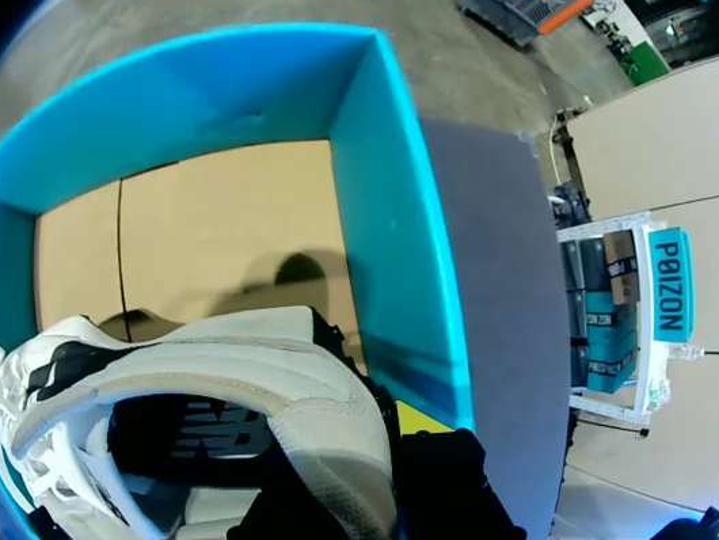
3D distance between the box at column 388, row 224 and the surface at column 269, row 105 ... 5.3 inches.
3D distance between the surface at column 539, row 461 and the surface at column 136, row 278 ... 22.1 inches.
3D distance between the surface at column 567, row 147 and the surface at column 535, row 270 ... 81.4 inches.
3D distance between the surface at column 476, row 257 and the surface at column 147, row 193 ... 13.5 inches.
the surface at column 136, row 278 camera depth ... 7.7 inches.
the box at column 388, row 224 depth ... 6.4 inches.
